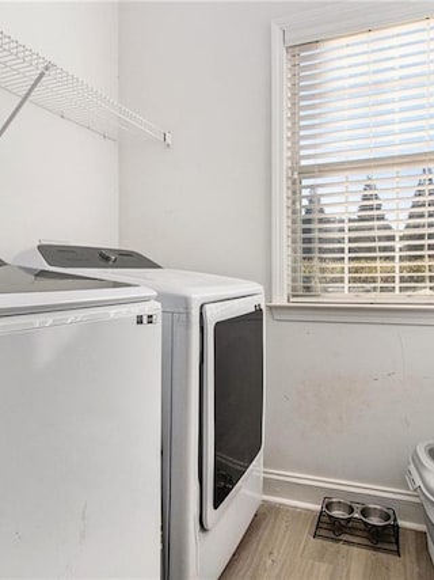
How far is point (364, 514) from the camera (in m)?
1.805
